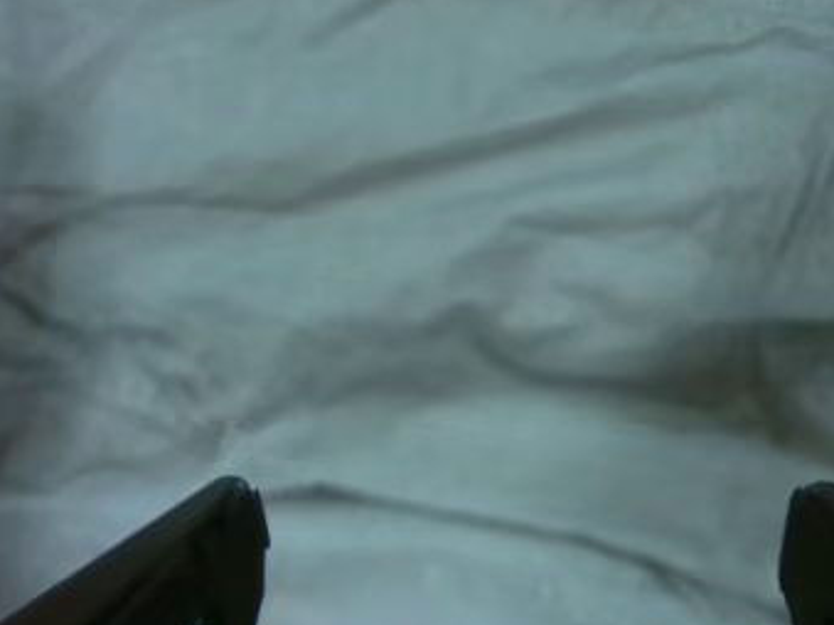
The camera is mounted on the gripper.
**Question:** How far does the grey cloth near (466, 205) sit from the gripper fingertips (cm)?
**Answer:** 28.0

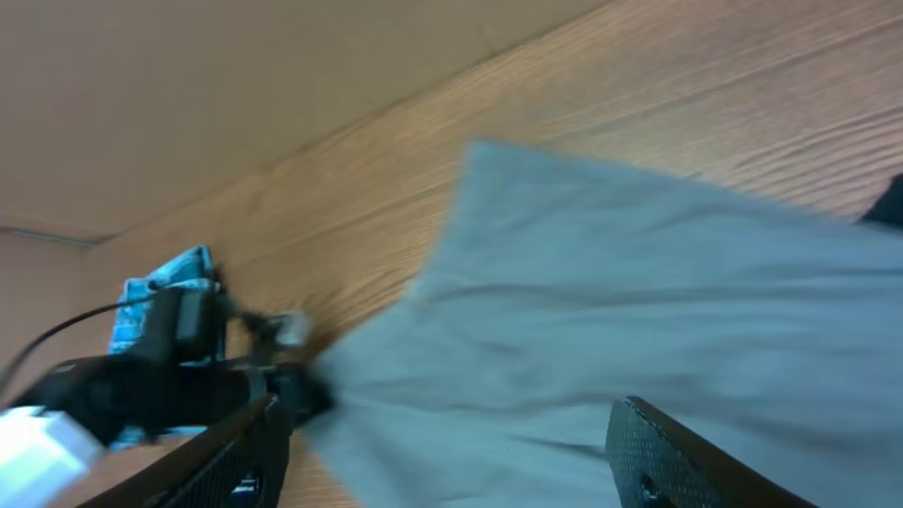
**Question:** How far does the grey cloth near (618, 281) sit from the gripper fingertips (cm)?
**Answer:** 40.9

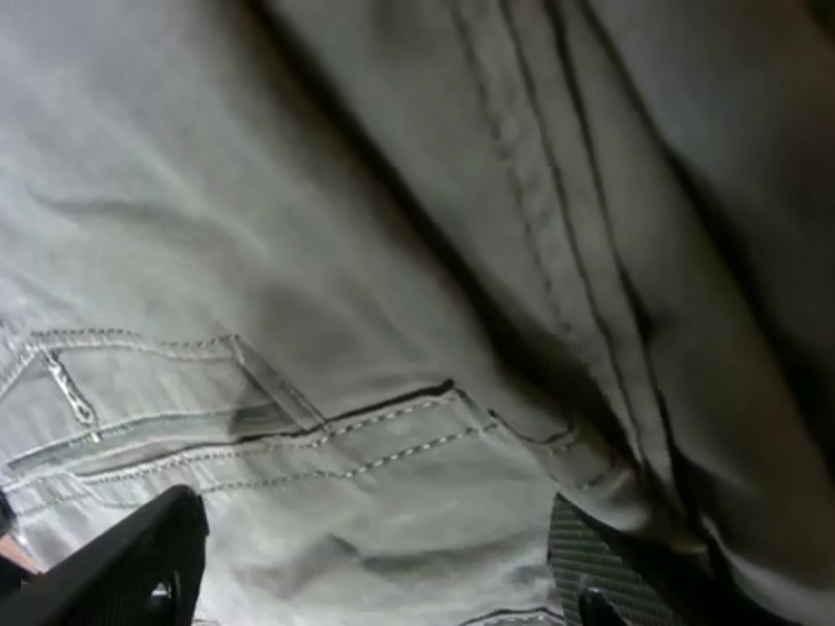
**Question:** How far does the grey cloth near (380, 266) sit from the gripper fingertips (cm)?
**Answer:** 4.3

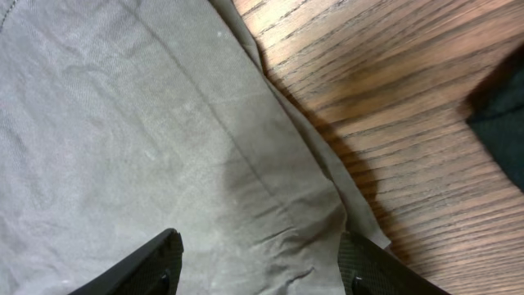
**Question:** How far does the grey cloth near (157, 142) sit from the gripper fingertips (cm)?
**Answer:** 9.3

